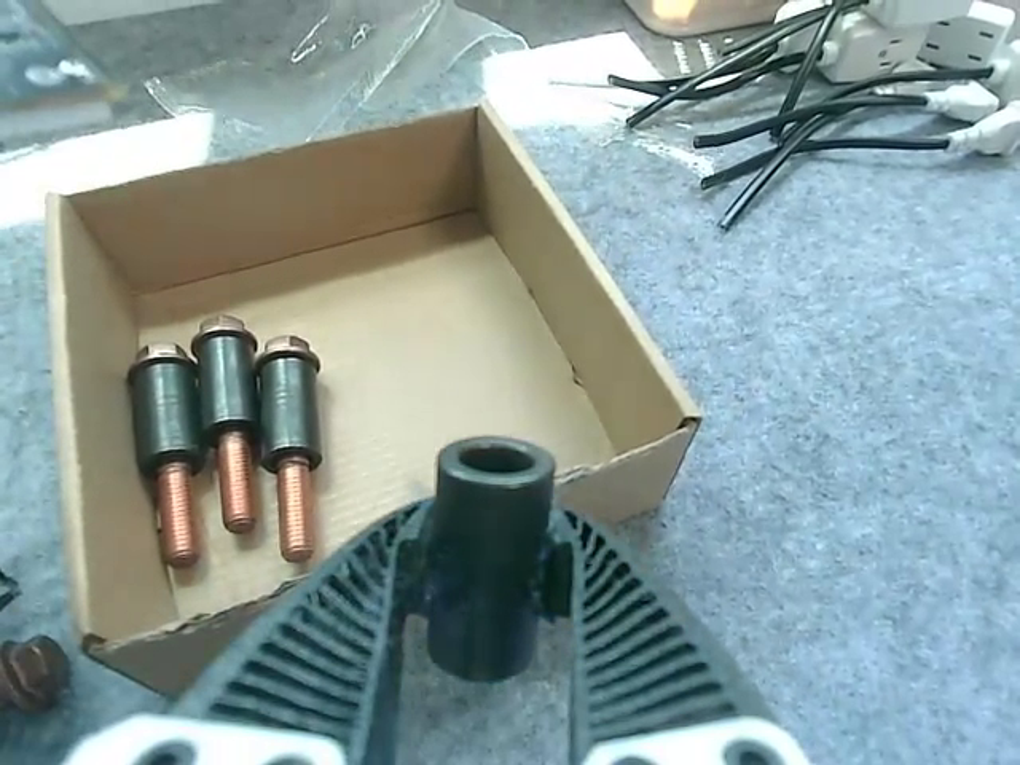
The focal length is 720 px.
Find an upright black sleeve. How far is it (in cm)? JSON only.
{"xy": [491, 550], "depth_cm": 11.4}
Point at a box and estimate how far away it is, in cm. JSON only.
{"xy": [383, 351], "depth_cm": 25.9}
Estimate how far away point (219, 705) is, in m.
0.08
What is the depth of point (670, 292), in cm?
28.5
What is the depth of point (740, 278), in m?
0.29
